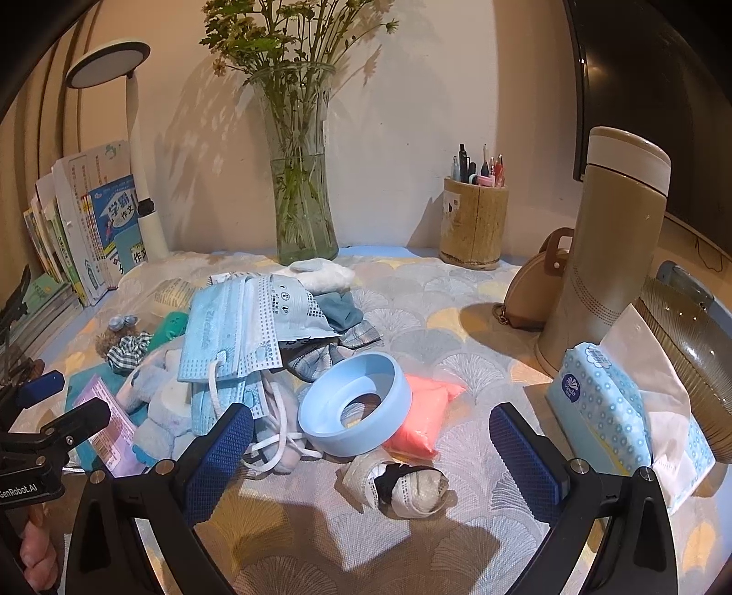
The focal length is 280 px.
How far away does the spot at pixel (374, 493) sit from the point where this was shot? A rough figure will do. 12 cm.
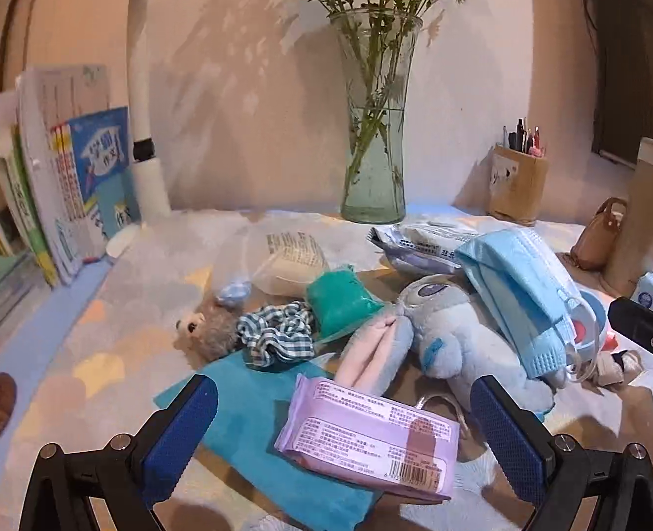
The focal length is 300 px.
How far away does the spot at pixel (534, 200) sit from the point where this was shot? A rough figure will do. 39 cm.
